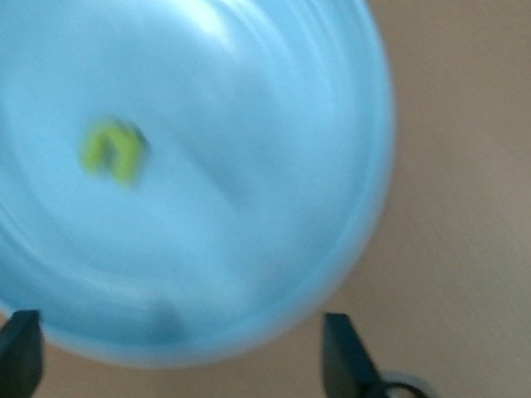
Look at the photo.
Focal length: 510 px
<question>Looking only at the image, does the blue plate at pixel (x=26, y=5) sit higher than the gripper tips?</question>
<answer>yes</answer>
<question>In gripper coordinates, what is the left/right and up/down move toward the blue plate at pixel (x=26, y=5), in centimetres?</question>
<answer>left 6.7 cm / up 11.9 cm</answer>
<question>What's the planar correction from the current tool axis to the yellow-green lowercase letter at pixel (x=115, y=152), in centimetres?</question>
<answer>left 3.1 cm / up 5.8 cm</answer>
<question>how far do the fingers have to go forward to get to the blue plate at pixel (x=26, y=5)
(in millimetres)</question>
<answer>56 mm</answer>
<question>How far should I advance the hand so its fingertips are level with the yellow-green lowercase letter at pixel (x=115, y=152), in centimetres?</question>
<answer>5.8 cm</answer>
